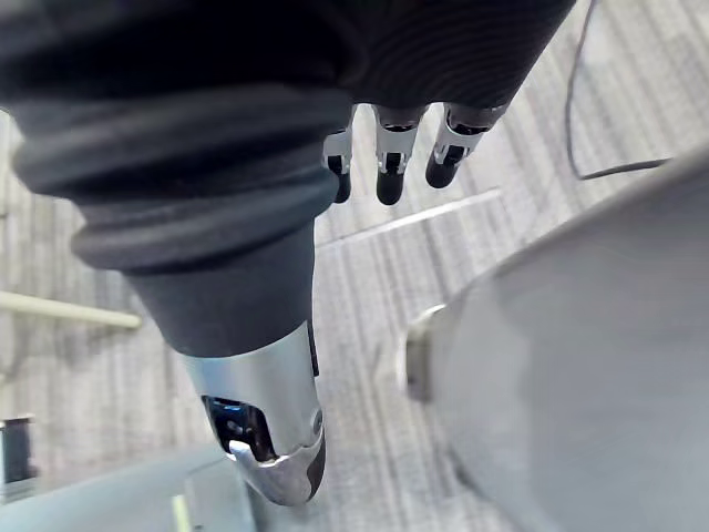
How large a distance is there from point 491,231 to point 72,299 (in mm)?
835

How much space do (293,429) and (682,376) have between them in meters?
0.178

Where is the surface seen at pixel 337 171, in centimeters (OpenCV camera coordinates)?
(-0.4, -4.4, 13.7)

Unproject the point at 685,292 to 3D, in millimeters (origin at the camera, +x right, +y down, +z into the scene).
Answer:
(142, 6, 138)

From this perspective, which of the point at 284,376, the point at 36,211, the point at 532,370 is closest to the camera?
the point at 284,376

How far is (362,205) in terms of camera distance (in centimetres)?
56.9

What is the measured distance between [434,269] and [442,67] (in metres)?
0.451

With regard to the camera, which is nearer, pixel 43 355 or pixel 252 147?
pixel 252 147

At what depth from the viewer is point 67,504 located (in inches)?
11.28

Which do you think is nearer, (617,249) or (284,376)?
(284,376)

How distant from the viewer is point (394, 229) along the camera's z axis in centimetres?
54.1

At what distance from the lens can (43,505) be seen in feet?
0.889

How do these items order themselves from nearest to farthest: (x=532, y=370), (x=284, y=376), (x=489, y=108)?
(x=284, y=376)
(x=489, y=108)
(x=532, y=370)

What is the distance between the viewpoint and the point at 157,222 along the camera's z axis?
0.046 metres

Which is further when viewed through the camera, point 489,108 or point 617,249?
point 617,249

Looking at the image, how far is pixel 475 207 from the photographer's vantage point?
51.2cm

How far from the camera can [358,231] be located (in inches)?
22.03

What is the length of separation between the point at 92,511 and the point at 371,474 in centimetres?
32.0

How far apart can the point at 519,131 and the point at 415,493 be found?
55.0 cm

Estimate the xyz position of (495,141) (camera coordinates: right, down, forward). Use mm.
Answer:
(236, -217, 529)

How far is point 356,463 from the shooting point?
47.6 cm

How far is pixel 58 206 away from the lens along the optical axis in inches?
31.22

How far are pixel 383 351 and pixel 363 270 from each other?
13.1cm
